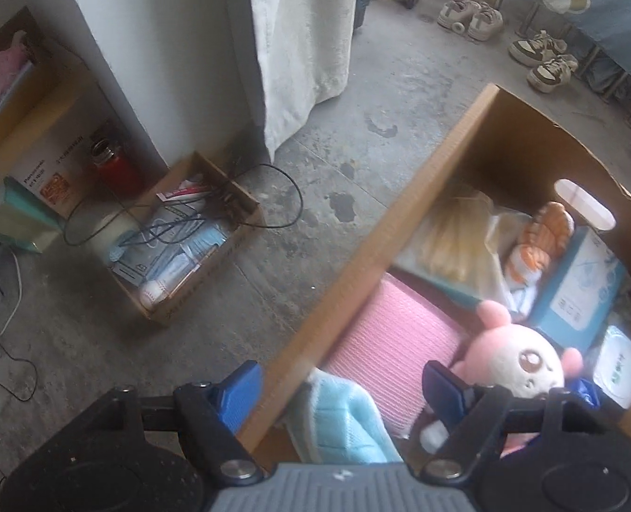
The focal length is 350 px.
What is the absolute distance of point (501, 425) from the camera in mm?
66

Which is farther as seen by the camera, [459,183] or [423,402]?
[459,183]

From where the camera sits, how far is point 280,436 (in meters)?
0.247

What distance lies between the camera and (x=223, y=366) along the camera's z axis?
639 mm

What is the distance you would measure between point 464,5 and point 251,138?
0.970 m

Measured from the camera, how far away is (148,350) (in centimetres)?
64.4

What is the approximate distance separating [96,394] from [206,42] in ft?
2.378

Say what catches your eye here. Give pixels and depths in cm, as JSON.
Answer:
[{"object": "light blue cloth", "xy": [344, 421], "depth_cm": 21.7}, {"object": "large cardboard box", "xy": [386, 229], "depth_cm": 19.8}, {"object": "pink rabbit plush", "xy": [522, 364], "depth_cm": 20.6}, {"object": "orange-and-white plush", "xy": [545, 238], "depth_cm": 26.8}, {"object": "red bottle", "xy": [114, 163], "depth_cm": 61.3}, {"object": "curtain", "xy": [302, 37], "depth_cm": 60.2}]

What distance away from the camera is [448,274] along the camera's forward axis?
0.891 ft

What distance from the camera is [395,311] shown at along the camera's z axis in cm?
25.9

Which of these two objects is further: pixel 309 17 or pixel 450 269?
pixel 309 17

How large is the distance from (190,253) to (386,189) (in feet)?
1.455

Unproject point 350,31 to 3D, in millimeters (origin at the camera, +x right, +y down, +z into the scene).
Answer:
(69, -516, 679)

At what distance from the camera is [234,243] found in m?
0.708

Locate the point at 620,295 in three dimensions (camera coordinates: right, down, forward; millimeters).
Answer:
(305, 33, 250)

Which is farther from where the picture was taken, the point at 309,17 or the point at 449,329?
the point at 309,17

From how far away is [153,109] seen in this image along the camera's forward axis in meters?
0.532

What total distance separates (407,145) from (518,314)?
25.71 inches
